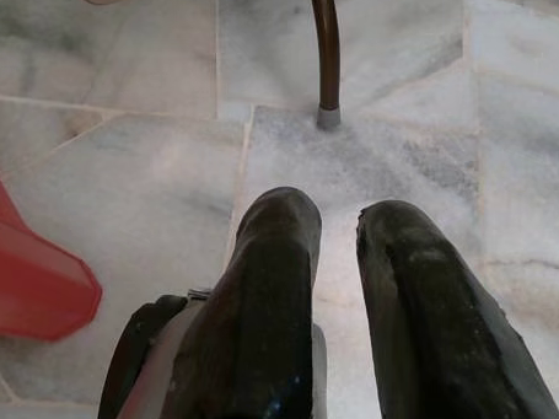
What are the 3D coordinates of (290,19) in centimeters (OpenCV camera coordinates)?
(1.5, -24.8, 64.4)

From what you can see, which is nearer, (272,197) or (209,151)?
(272,197)

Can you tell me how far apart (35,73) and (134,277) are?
289 mm

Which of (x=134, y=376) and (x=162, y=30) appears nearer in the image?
(x=134, y=376)

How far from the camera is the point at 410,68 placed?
62.7 centimetres

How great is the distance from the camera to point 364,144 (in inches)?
23.31

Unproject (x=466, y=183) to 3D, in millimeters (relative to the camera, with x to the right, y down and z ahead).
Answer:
(222, -31, 579)

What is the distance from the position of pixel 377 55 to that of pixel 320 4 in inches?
6.54

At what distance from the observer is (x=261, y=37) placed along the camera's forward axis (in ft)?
2.08

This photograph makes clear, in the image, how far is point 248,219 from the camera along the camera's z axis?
95 mm

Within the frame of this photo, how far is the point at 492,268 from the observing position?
547 mm

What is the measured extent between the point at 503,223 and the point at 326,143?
0.23 metres

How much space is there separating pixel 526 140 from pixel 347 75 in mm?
238

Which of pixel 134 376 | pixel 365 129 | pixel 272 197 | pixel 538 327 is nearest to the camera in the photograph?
pixel 272 197

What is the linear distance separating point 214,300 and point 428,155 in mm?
556

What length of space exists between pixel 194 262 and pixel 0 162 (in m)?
0.25

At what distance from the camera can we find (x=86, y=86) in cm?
61.0

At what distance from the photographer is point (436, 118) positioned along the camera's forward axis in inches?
23.83

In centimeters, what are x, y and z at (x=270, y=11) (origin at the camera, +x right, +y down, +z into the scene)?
(-1.1, -25.9, 64.8)

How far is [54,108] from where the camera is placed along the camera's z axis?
59.9cm

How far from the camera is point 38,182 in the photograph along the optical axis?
569mm

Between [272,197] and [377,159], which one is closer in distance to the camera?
[272,197]

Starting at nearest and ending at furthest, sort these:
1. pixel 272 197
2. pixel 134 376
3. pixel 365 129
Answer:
pixel 272 197, pixel 134 376, pixel 365 129
